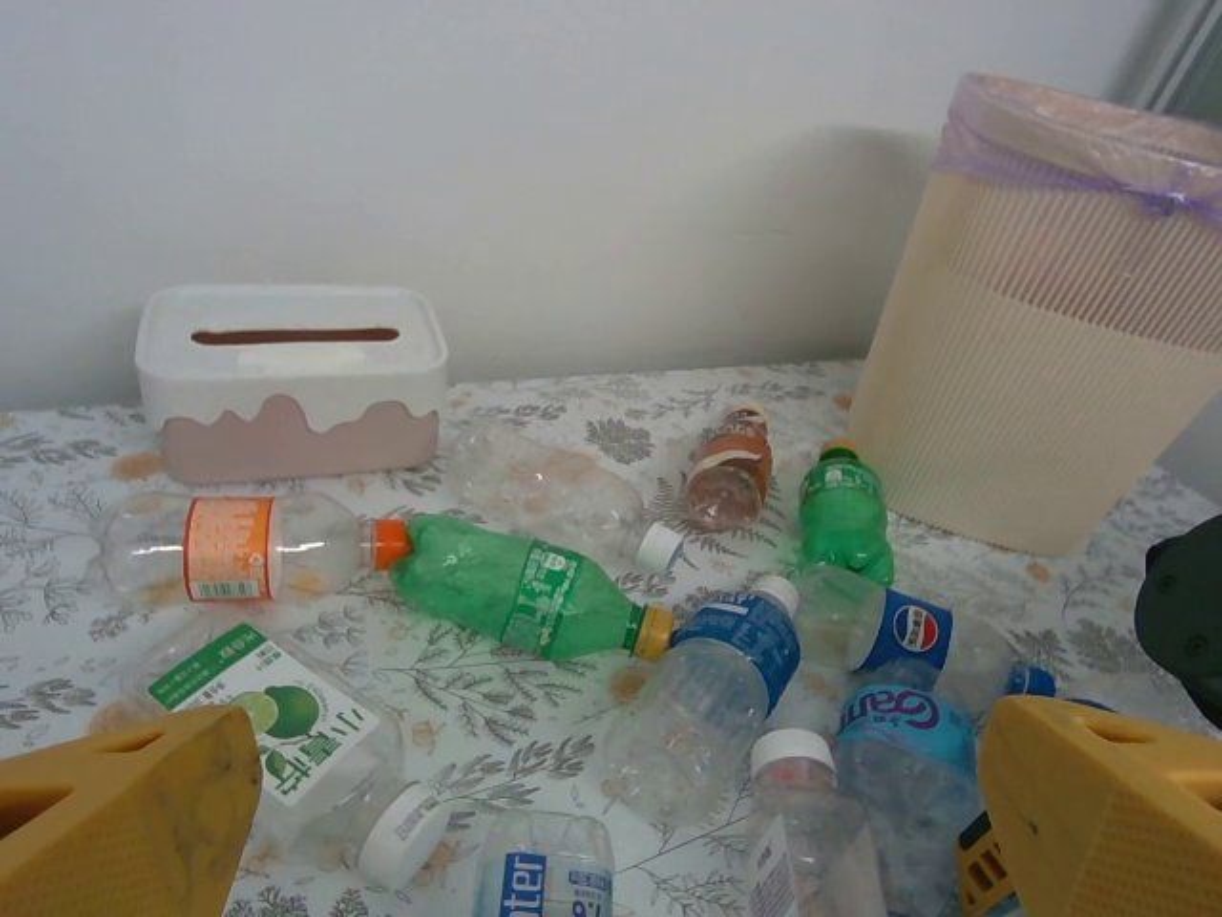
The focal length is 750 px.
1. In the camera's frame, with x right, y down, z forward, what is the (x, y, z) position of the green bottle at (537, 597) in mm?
(-35, 75, 408)
